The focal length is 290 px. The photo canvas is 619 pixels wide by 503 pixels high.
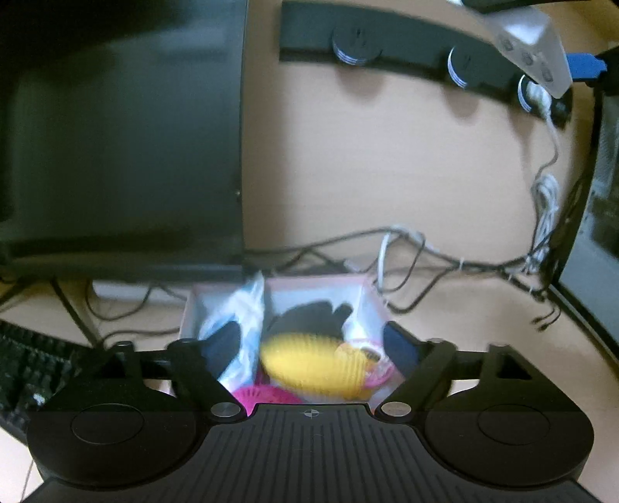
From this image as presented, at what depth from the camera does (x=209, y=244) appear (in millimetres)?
242

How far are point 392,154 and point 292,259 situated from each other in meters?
0.20

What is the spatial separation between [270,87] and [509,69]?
13.52 inches

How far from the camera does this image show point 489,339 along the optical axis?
31.1cm

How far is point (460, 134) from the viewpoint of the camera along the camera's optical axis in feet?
1.13

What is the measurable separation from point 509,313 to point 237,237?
0.40 meters

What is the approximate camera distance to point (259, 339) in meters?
0.24

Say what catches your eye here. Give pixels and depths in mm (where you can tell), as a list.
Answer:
- keyboard (23,372)
- hub (530,43)
- pink slotted disc (267,395): 191 mm
- clear plastic bag (248,310)
- black socket rail (406,43): 271 mm
- dark monitor (124,136): 194 mm

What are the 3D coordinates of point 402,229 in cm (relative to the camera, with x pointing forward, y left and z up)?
(38.6, -12.7, 3.0)

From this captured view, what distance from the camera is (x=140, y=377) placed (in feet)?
0.23

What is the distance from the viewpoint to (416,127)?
1.115 feet

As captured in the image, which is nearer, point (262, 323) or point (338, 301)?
point (262, 323)

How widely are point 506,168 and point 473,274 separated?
194 mm

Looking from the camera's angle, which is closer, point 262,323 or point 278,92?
point 262,323

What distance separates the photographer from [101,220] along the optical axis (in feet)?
0.72

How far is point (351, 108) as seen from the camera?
1.071 ft

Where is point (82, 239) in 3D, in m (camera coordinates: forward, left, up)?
(0.223, 0.235, 0.012)

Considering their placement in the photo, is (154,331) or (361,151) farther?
(361,151)
